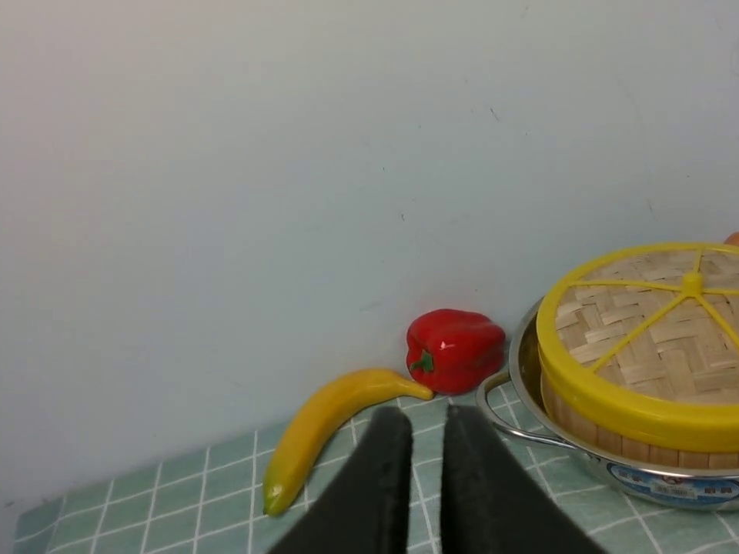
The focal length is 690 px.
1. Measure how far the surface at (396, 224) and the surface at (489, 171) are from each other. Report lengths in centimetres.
approx. 9.5 centimetres
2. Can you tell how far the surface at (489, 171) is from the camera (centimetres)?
approx. 60.7 centimetres
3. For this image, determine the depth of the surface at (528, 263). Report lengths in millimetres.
approx. 656 millimetres
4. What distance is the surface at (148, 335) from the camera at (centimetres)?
approx. 63.5 centimetres
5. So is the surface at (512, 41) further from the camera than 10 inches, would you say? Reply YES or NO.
YES
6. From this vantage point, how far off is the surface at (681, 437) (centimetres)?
approx. 42.8 centimetres
